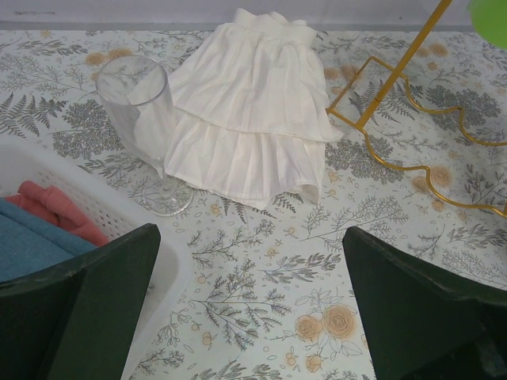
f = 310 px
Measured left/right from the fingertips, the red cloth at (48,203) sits 8 inches left.
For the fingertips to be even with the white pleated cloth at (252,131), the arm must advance 10 inches.
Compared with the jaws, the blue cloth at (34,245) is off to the left.
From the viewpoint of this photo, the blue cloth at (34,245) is 11 inches away.
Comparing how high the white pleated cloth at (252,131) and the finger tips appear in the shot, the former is higher.
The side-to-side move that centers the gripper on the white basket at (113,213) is 5 inches left.
